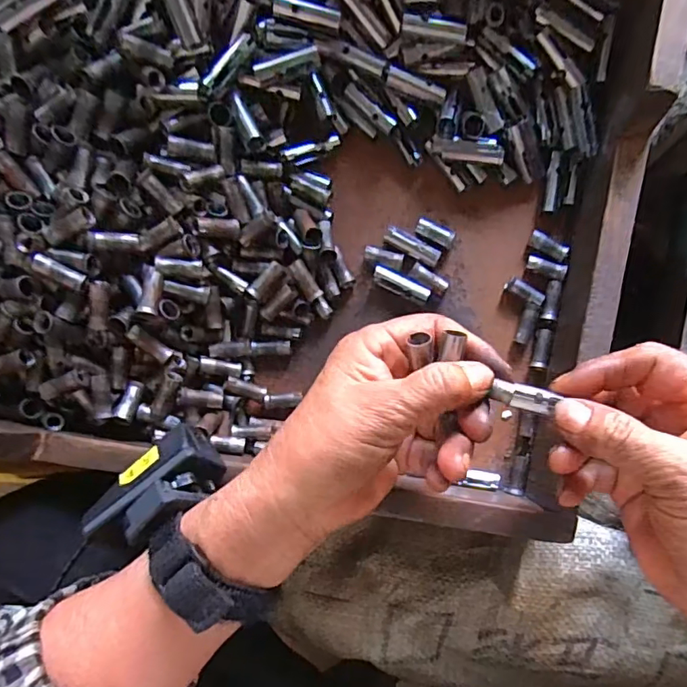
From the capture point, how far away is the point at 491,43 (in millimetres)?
324

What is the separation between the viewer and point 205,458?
10.61 inches

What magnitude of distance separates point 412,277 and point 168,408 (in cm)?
16.7

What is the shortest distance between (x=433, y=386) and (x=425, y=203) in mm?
167

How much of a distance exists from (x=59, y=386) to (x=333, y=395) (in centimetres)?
17.2

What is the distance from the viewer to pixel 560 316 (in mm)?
326

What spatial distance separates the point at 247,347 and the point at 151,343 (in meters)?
0.06

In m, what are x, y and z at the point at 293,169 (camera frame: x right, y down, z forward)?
(-0.027, -0.100, 0.342)

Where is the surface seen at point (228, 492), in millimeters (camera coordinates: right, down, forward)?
(-51, 69, 235)

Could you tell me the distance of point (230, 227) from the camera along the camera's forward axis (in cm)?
32.1

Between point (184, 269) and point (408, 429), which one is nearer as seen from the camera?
point (408, 429)

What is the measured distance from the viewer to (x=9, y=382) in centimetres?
31.8

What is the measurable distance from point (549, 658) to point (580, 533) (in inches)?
3.30

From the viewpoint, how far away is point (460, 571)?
0.32 meters

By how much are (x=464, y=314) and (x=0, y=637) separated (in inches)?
11.93

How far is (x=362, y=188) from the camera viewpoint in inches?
13.91

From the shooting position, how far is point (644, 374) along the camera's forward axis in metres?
0.22

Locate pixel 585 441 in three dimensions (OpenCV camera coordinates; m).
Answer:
(0.105, 0.043, 0.214)

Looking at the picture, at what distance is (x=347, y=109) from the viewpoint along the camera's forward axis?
34.9 cm

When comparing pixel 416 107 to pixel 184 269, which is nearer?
pixel 184 269

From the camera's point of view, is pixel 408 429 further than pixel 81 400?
No
